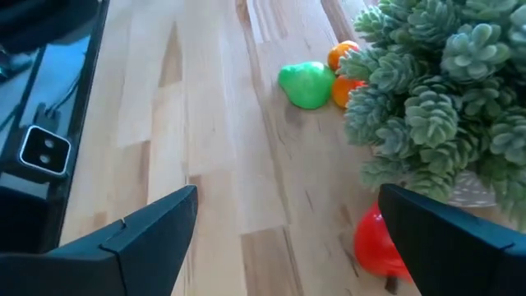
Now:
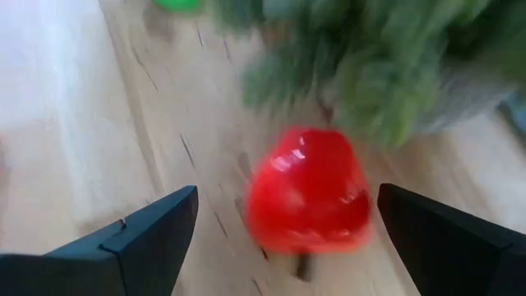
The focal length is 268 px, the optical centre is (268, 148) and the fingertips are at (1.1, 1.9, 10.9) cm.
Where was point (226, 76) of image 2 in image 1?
[335, 154]
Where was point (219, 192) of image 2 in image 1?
[328, 229]
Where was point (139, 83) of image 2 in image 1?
[280, 154]
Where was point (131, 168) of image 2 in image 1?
[273, 207]
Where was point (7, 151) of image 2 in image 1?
[205, 187]
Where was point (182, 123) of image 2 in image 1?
[306, 183]
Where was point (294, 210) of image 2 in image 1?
[387, 247]
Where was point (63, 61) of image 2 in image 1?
[235, 135]
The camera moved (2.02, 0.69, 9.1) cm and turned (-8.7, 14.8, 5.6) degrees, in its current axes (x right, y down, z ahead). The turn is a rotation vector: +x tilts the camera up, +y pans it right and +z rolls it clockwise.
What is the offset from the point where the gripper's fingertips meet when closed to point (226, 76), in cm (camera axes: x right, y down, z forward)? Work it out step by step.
Match in image 1: (335, 154)
Lens distortion: small
Without the rotation = (335, 154) rotated by (8.7, -14.8, -5.6) degrees = (263, 110)
Disparity in x = 263 - 226 = 37 px
Pixels from centre = 263 - 268 = -5 px
Depth = (focal length * move right - pixels from centre * move ahead) / disparity = (268 * 2.02 - (-5) * 9.1) / 37 = (541.36 - (-45.5)) / 37 = 586.86 / 37 = 15.9 cm
Right of the camera = (x - centre x) * depth / focal length = (226 - 268) * 15.9 / 268 = -2.5 cm
Down from the camera = (y - centre y) * depth / focal length = (76 - 148) * 15.9 / 268 = -4.3 cm
From the fingertips = (right, down, depth) - fingertips = (-2.5, -4.3, 15.9) - (1.1, 1.9, 10.9) = (-3.6, -6.2, 5.0) cm
Between the fingers? no
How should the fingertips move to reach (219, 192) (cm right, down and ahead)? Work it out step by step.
Match in image 1: (328, 229)
Lens distortion: small
Without the rotation = (328, 229) rotated by (8.7, -14.8, -5.6) degrees = (262, 182)
Disparity in x = 262 - 219 = 43 px
Pixels from centre = 262 - 268 = -6 px
Depth = (focal length * move right - pixels from centre * move ahead) / disparity = (268 * 2.02 - (-6) * 9.1) / 43 = (541.36 - (-54.6)) / 43 = 595.96 / 43 = 13.9 cm
Right of the camera = (x - centre x) * depth / focal length = (219 - 268) * 13.9 / 268 = -2.5 cm
Down from the camera = (y - centre y) * depth / focal length = (192 - 148) * 13.9 / 268 = 2.3 cm
From the fingertips = (right, down, depth) - fingertips = (-2.5, 2.3, 13.9) - (1.1, 1.9, 10.9) = (-3.6, 0.4, 3.0) cm
Between the fingers? no
